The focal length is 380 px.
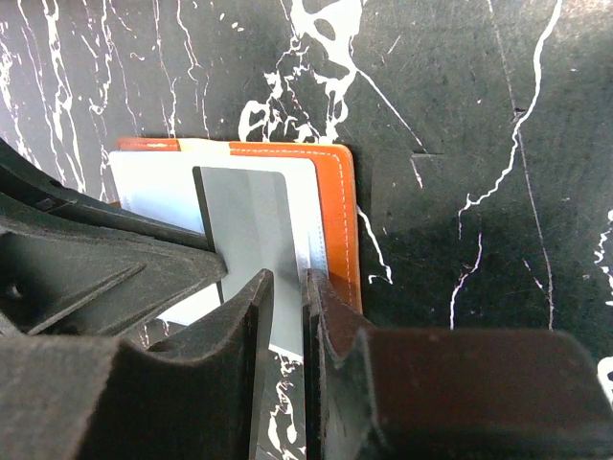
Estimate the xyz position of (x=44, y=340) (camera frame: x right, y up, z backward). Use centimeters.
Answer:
(-2.3, -1.0, -3.3)

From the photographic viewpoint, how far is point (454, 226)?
115mm

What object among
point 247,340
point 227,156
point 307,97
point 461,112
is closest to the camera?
point 247,340

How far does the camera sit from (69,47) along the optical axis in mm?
234

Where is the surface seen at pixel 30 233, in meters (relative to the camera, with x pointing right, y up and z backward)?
(-0.101, 0.000, -0.136)

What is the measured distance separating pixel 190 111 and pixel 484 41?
131mm

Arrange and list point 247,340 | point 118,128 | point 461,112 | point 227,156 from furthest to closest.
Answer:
point 118,128, point 227,156, point 461,112, point 247,340

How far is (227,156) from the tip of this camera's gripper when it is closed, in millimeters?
55

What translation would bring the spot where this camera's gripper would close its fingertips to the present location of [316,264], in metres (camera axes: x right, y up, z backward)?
(0.012, 0.004, 0.001)

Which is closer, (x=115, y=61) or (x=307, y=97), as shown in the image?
(x=307, y=97)

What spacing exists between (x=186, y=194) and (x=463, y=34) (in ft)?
0.44

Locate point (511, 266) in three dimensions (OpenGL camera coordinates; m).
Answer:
(0.059, -0.010, -0.108)

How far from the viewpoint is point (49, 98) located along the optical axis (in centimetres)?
27.8

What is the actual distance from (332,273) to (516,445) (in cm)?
11.7

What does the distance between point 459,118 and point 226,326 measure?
83 mm

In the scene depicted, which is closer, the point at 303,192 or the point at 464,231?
the point at 464,231

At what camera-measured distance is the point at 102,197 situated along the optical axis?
0.28 metres

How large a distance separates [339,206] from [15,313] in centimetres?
13.1

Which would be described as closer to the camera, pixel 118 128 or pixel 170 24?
pixel 170 24

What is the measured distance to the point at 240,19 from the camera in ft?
0.46

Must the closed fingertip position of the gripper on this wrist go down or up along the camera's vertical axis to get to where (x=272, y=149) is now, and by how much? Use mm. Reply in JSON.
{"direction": "up", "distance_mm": 49}

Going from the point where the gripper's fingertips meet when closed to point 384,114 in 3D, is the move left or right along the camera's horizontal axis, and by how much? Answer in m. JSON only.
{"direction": "right", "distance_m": 0.032}

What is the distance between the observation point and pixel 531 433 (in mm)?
29

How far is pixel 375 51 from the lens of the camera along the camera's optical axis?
0.11 m

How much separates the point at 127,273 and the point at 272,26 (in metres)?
0.11

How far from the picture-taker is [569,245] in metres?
0.10

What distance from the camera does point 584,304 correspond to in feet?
0.33
